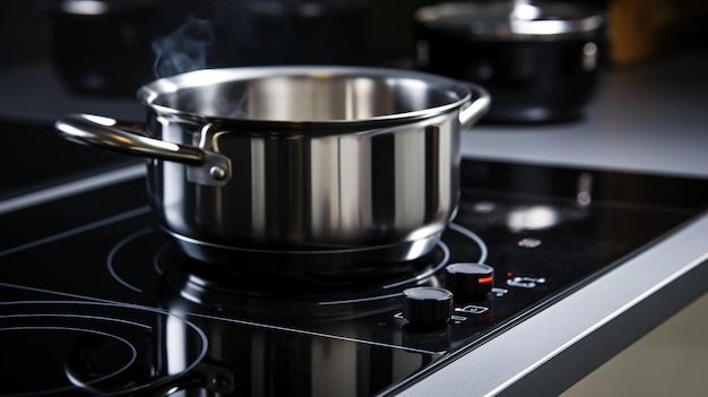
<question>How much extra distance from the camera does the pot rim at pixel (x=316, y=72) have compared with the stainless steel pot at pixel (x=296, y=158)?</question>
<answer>7.6 inches</answer>
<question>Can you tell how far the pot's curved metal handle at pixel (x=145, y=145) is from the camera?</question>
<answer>44.9 inches</answer>
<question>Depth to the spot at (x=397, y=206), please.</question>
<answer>46.9 inches</answer>
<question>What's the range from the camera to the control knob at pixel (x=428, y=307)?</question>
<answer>44.4 inches</answer>
